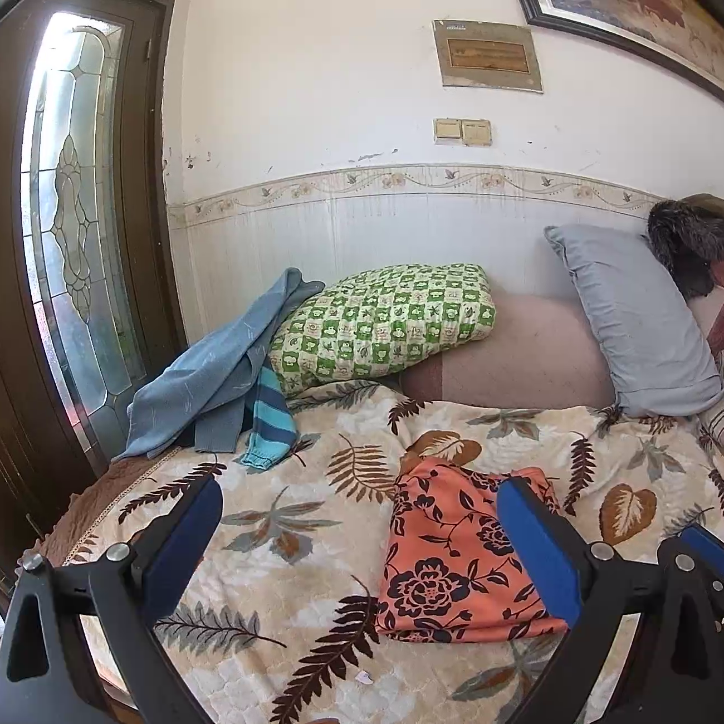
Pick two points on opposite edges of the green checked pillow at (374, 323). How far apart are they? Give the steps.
Real size ≈ 51.4 cm
Edges: (268, 353), (490, 291)
Size in pixels = sqrt((490 - 268)^2 + (353 - 291)^2) = 230 px
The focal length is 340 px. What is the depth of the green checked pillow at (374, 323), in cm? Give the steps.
Depth = focal length * real size / size in pixels = 340 * 51.4 / 230 = 76.0 cm
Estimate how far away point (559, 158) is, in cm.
74.3
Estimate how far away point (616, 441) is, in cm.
56.1
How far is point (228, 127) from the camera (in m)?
0.920
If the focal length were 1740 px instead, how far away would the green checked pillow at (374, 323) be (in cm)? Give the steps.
Depth = focal length * real size / size in pixels = 1740 * 51.4 / 230 = 388.9 cm
